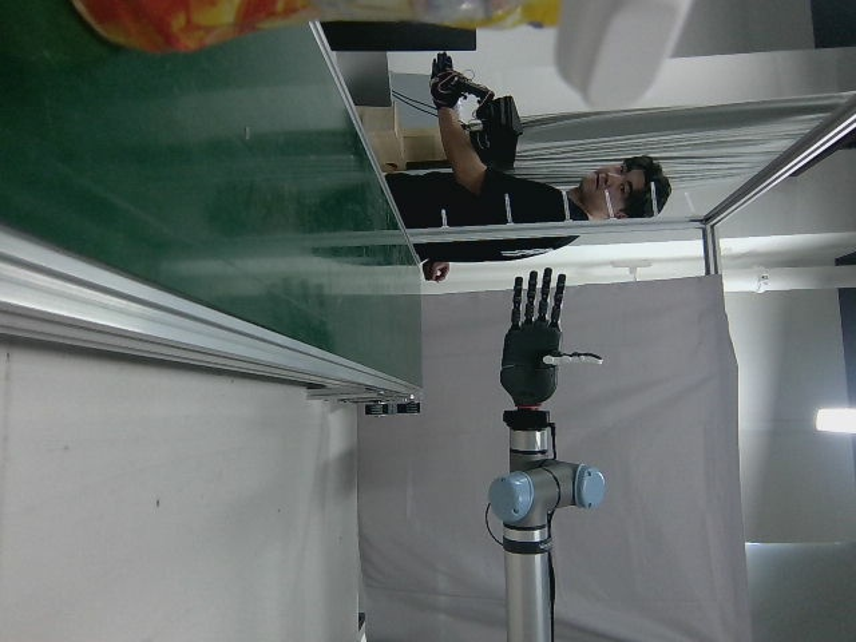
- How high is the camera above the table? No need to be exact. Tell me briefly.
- The camera is at 0.12 m.
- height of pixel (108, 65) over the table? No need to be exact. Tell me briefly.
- Its height is 0.00 m.
